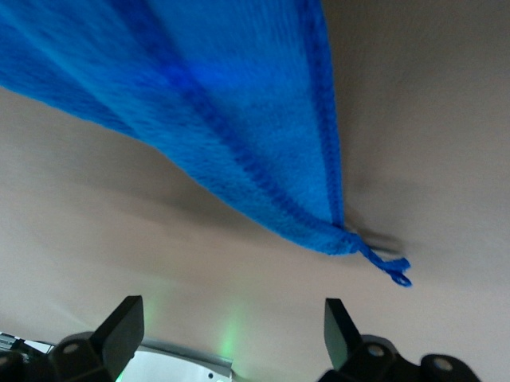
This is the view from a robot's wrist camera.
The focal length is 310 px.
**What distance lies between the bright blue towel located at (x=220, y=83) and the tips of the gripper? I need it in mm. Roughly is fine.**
Around 120 millimetres, I'd say.

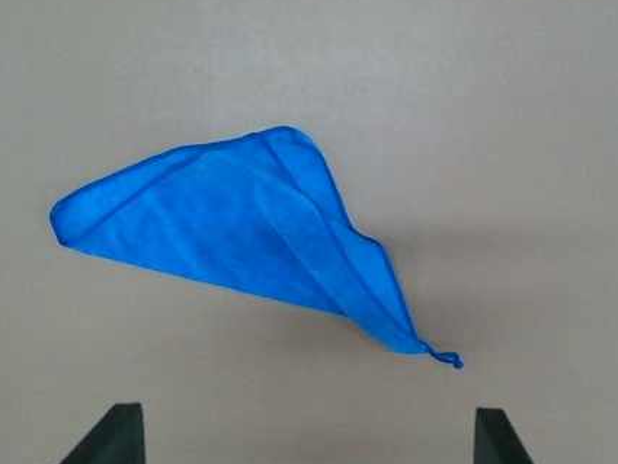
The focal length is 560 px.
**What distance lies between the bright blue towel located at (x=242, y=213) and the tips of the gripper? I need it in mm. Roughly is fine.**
Around 390 millimetres, I'd say.

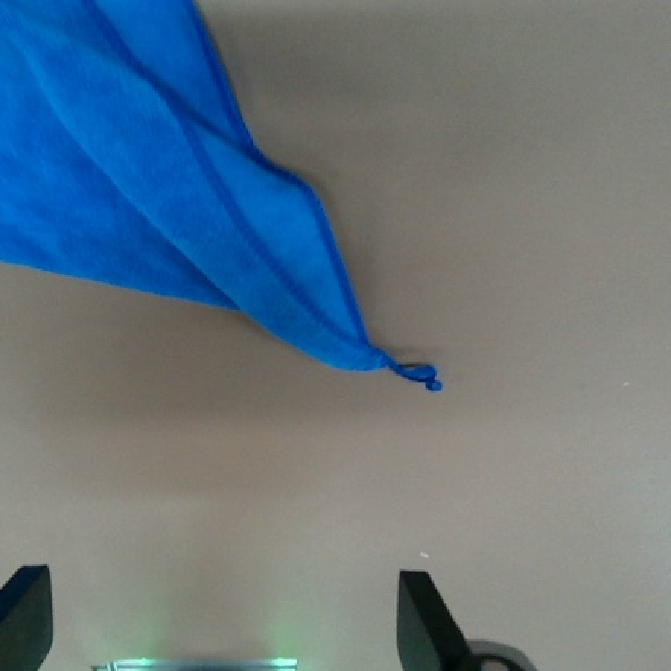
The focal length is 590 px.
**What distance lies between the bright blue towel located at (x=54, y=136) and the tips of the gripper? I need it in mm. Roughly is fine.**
Around 219 millimetres, I'd say.

